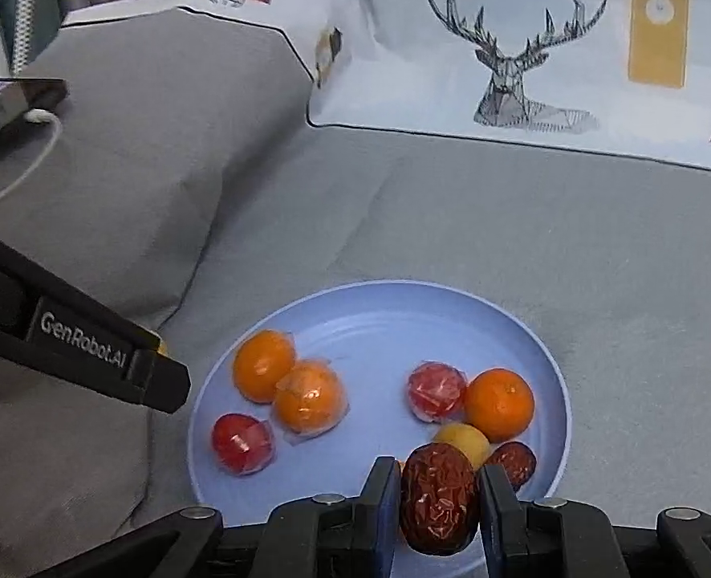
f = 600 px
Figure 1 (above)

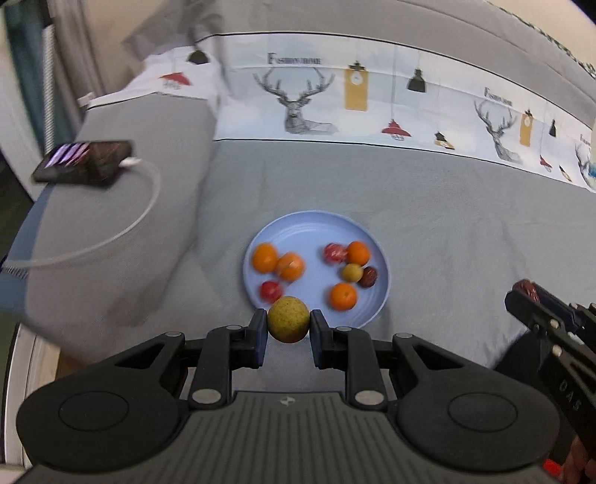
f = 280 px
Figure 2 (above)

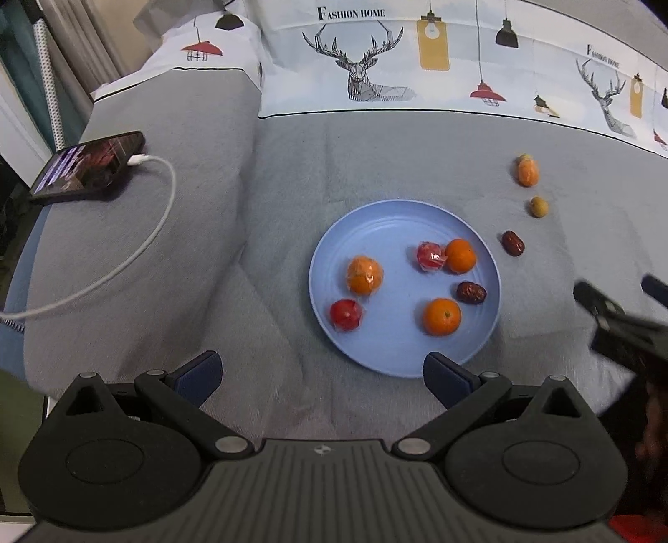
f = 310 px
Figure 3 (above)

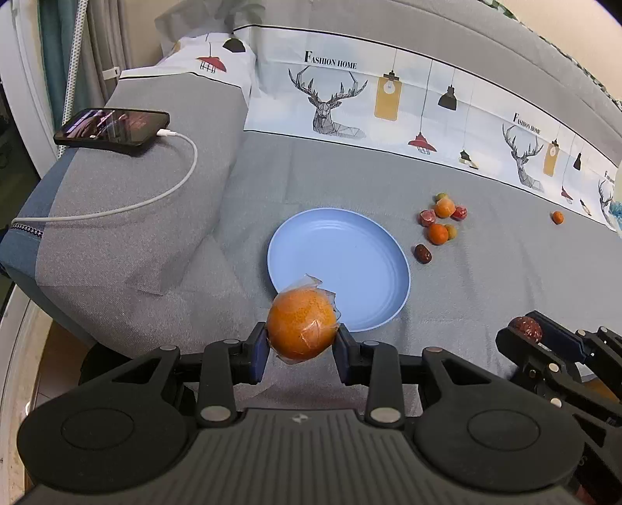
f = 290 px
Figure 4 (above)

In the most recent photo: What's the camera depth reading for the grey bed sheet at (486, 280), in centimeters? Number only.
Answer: 43.5
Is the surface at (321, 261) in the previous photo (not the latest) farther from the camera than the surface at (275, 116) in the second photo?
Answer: nope
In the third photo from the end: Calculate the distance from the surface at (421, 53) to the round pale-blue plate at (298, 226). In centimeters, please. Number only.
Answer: 58.1
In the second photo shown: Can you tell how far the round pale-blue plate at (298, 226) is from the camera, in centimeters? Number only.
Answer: 42.7
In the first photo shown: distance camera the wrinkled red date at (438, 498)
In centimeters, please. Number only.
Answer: 12.6
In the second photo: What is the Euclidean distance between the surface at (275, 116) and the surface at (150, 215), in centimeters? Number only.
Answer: 45.2
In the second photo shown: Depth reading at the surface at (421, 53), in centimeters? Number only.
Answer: 52.5
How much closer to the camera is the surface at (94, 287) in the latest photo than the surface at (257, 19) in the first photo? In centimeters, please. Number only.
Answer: 32.9
